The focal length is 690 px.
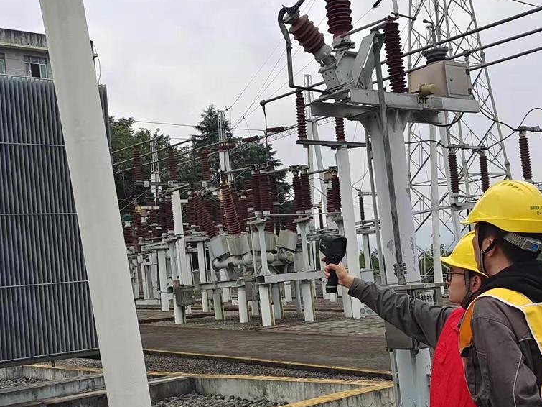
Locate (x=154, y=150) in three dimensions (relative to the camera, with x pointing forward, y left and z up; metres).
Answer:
(31.55, 5.35, 2.40)

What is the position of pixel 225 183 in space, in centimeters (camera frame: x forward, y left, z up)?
(2424, 163, 70)

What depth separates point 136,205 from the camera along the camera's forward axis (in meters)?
32.2

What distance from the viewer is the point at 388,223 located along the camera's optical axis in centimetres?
731

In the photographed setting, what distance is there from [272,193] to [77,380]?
14.4m

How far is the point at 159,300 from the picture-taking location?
1562 inches

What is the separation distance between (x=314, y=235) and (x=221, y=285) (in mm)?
5146

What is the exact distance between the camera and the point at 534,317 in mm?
2262

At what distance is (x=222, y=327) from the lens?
942 inches

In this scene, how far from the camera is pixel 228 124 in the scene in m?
51.4

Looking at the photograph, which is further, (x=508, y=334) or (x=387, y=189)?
(x=387, y=189)

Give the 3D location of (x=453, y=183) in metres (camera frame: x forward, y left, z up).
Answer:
(26.08, -6.71, 0.72)

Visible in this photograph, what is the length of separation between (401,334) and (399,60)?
287 centimetres

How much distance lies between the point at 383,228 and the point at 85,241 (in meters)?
3.21

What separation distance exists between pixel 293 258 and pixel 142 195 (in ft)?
54.3

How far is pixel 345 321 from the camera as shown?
21985 millimetres

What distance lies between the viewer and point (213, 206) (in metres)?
32.7

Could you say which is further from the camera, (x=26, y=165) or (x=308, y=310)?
(x=308, y=310)

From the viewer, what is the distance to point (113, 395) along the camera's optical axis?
5368mm

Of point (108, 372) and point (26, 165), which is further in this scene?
point (26, 165)

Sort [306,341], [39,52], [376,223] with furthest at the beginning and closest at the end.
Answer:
[39,52]
[306,341]
[376,223]

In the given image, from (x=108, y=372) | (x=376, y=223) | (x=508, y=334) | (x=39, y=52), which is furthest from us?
(x=39, y=52)

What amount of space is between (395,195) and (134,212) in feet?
92.1
